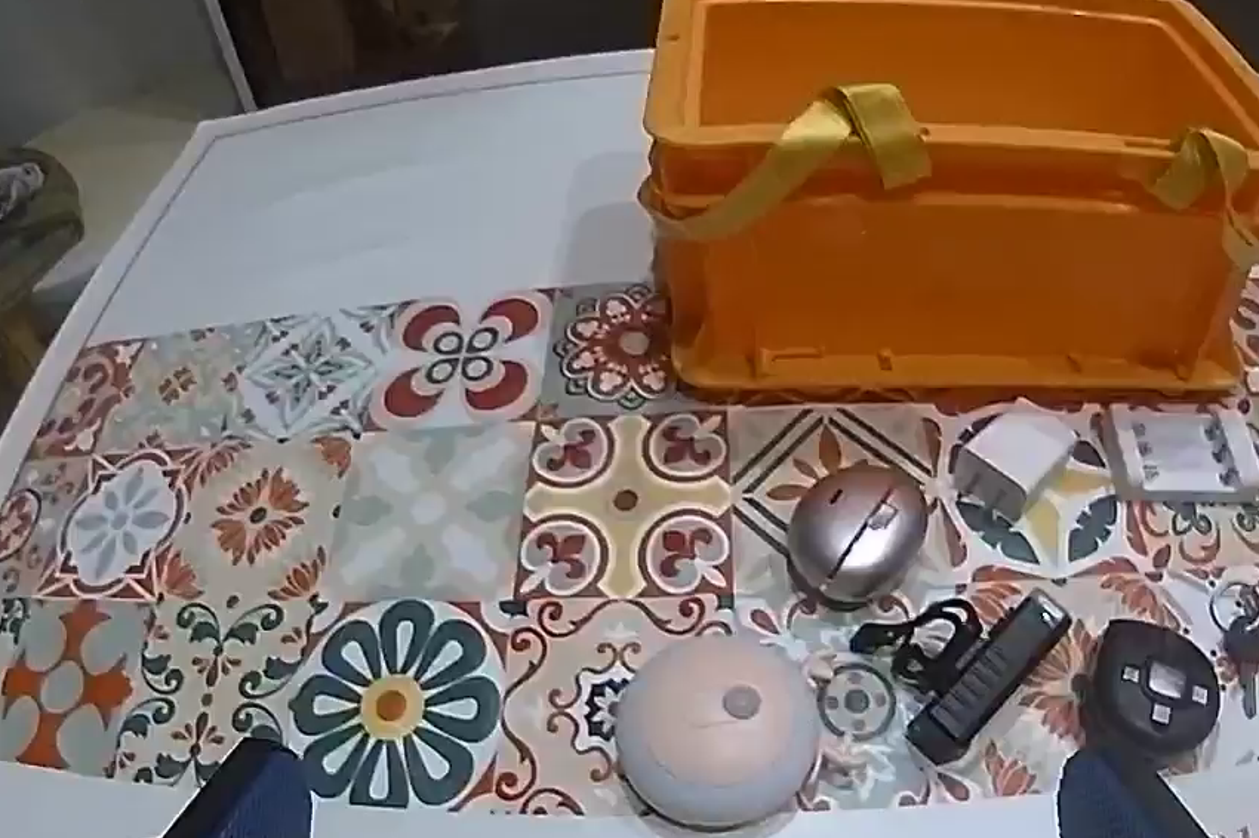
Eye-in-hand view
Q: What gripper opening do I need for the pink dome gadget (inches)? Tell me briefly.
A: 2.8 in wide.
